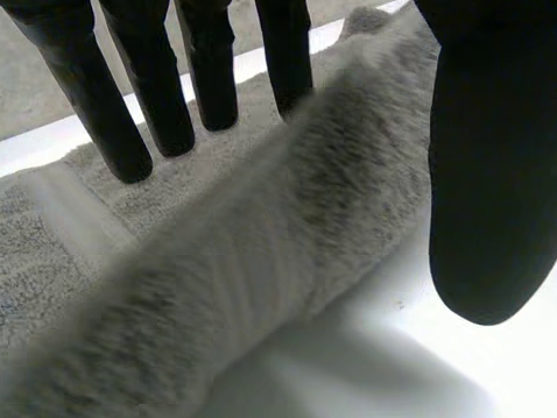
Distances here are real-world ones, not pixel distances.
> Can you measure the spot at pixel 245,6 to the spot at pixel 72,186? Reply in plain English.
The distance is about 51.3 centimetres.
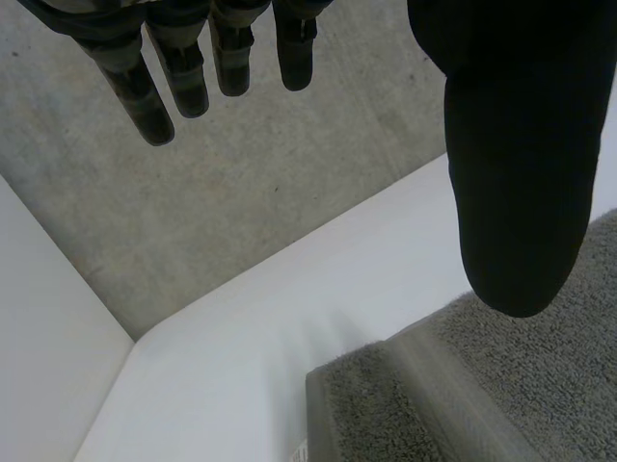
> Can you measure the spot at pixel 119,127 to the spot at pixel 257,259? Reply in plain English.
The distance is about 31.5 centimetres.
